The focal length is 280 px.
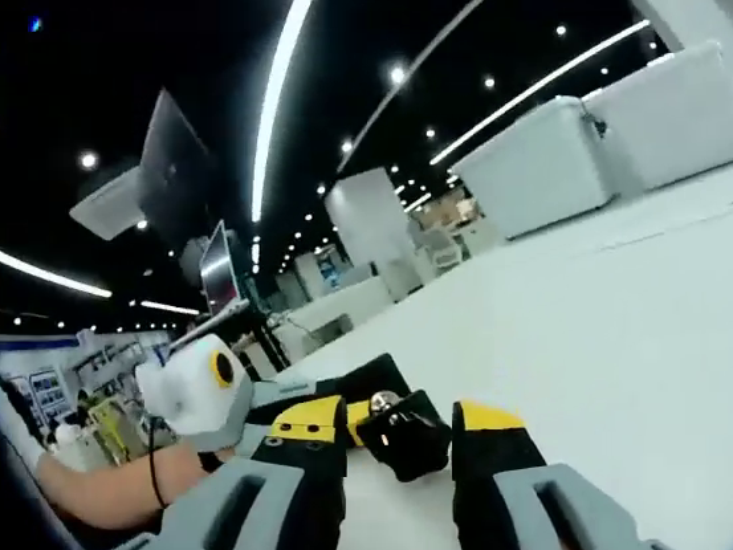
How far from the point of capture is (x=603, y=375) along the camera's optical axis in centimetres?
11.5

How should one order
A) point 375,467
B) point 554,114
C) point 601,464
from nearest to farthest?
point 601,464, point 375,467, point 554,114

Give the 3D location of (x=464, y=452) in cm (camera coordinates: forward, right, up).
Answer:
(6.3, 2.5, -5.0)

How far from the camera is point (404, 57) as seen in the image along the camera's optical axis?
245.8 centimetres

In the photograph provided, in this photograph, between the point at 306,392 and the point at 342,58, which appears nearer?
the point at 306,392

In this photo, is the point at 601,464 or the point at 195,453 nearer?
the point at 601,464

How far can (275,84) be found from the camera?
1.942 meters

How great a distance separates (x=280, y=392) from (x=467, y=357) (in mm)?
177

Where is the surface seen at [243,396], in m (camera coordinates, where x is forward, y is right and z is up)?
(0.182, -0.095, -0.091)

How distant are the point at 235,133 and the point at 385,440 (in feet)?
10.602

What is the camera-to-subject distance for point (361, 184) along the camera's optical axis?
4.508m

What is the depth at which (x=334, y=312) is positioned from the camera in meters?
2.148

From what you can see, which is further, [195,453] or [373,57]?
[373,57]

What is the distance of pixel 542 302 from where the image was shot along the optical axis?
26.2 centimetres

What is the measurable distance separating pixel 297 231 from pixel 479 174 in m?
4.887

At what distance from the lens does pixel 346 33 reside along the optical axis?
6.346ft

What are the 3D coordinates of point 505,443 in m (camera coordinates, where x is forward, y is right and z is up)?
(0.062, 0.038, -0.049)

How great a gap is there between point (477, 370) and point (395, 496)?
0.438 ft

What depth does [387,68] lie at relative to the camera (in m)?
2.571

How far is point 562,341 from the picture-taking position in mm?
177

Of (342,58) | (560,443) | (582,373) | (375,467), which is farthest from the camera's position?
(342,58)

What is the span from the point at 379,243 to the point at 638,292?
4301 mm

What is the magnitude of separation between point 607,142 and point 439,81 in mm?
3611
